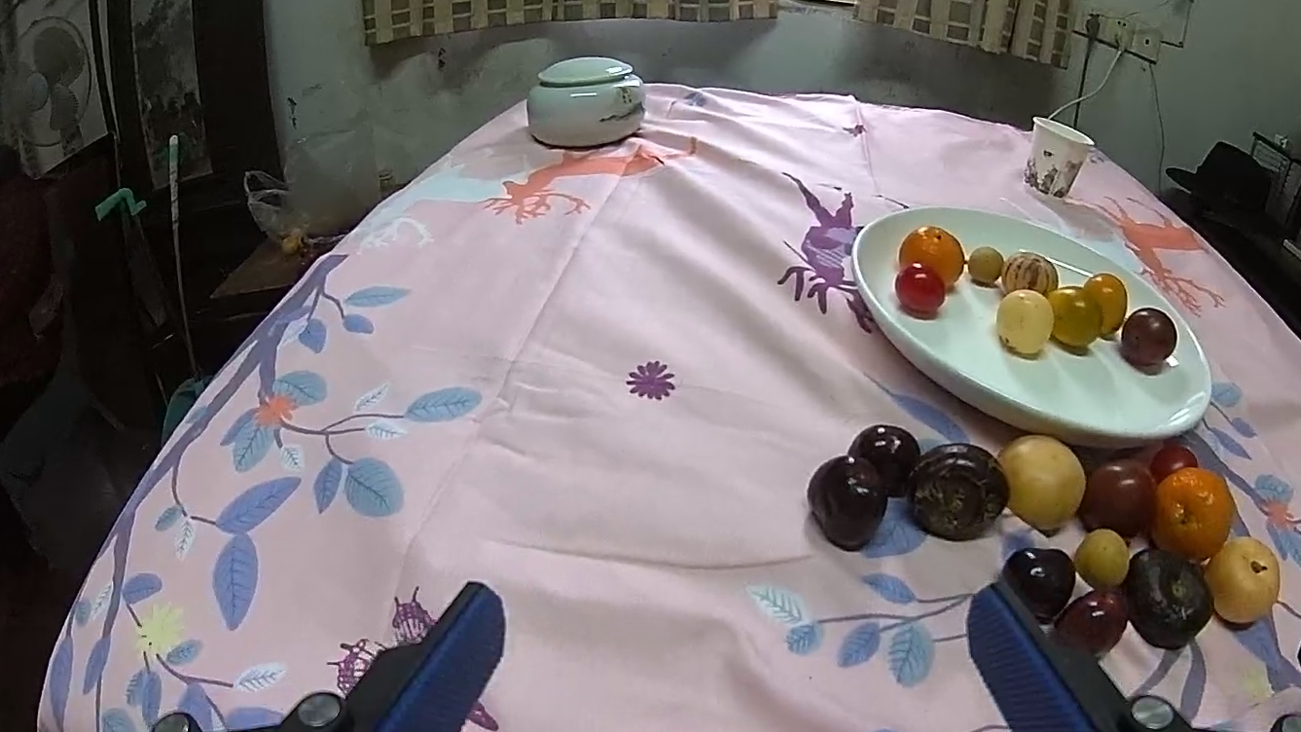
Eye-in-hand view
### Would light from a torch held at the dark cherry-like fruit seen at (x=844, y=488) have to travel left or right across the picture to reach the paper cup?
right

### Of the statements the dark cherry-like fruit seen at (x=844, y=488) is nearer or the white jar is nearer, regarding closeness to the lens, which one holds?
the dark cherry-like fruit is nearer

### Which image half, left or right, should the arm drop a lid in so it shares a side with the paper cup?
right

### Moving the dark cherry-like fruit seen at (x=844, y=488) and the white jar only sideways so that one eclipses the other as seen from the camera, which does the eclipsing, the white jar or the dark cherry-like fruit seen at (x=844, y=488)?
the dark cherry-like fruit

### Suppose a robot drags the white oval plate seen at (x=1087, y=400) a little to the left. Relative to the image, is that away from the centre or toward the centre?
toward the centre

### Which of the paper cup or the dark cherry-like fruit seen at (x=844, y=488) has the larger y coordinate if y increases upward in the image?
the paper cup

